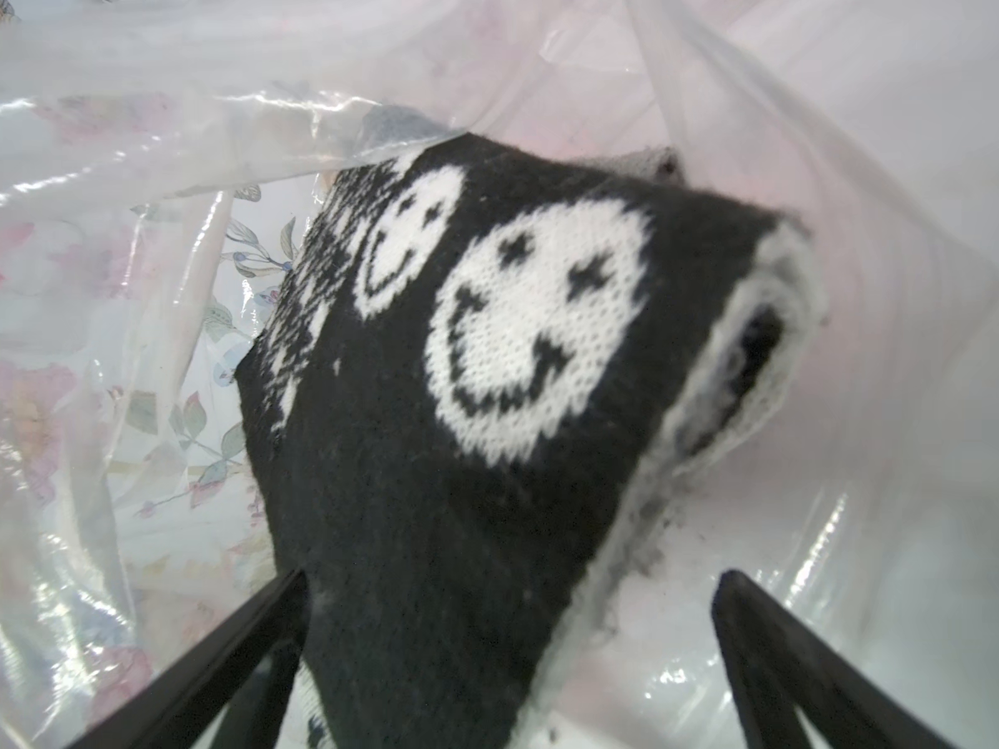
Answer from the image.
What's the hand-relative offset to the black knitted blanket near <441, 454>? 0.7 inches left, 0.8 inches up and 0.9 inches forward to get there.
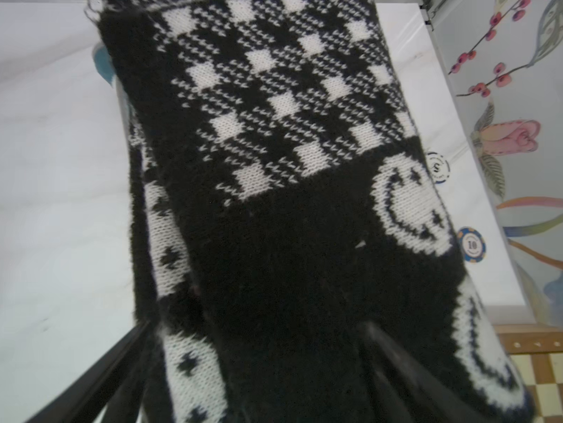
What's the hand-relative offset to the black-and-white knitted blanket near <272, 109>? 0.4 inches right, 2.7 inches up and 3.9 inches forward to get there.
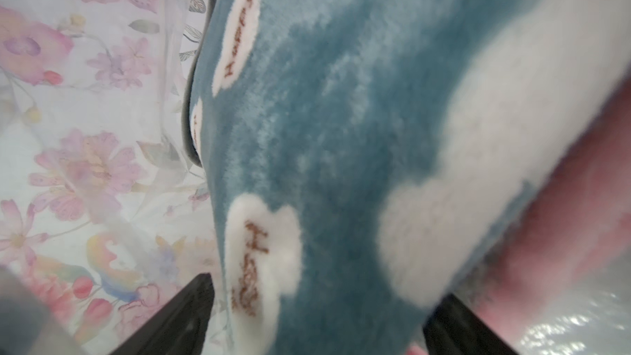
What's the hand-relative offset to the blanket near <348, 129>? 0.4 inches right, 2.6 inches up and 0.1 inches back to get there.
